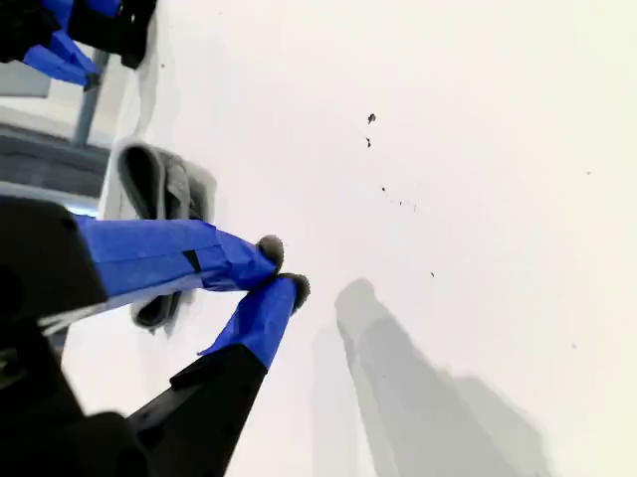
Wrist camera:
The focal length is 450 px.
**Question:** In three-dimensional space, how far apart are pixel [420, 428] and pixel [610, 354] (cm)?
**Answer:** 5.4cm

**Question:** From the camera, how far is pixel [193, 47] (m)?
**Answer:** 0.316m

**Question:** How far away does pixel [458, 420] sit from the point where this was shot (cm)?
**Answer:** 11.6cm

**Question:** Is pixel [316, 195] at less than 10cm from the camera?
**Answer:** no

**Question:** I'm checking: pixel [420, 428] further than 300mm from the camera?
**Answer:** no

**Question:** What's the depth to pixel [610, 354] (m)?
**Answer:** 0.093m

